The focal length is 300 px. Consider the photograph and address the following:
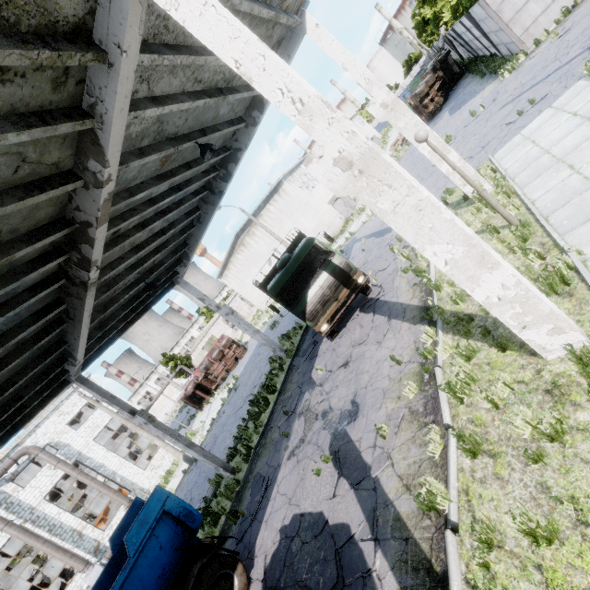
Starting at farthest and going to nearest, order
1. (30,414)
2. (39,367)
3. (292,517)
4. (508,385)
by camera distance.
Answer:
(30,414) > (39,367) > (292,517) > (508,385)

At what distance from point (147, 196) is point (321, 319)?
7182 millimetres

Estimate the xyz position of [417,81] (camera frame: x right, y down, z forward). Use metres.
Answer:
(11.63, -20.32, 28.09)

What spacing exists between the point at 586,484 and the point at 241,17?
9855mm

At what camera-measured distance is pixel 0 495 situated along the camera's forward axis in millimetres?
20750

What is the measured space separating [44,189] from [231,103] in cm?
642

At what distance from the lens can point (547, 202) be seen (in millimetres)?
7055

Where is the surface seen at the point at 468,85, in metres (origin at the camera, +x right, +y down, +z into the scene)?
(13.87, -16.74, 23.55)

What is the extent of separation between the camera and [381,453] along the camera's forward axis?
6406mm

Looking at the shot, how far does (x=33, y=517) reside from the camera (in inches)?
827

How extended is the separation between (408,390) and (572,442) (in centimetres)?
307

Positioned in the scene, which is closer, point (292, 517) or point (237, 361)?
point (292, 517)

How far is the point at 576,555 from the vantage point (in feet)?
10.3

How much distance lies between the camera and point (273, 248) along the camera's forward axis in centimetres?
3369

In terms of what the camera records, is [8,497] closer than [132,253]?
No

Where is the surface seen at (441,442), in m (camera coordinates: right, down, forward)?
(2.61, 2.64, 5.26)

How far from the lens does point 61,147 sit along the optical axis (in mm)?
4832

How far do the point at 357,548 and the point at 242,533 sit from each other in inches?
209

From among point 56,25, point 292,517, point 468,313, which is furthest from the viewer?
point 292,517

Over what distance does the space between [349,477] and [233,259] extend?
3223cm

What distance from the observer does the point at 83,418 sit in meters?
35.1

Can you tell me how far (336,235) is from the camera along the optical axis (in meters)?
30.4

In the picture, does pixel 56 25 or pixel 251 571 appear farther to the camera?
pixel 251 571
